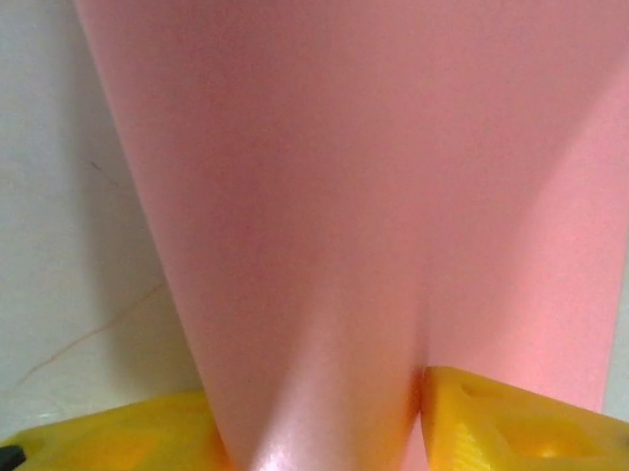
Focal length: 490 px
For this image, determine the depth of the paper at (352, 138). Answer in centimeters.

~6.7 cm.

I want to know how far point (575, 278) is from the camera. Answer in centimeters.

~9.7 cm.

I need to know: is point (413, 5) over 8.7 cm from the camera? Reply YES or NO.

NO.

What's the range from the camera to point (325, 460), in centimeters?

~8.2 cm.

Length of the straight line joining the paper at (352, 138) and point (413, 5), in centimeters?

~1.9 cm.

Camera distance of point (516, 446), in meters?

~0.073 m.

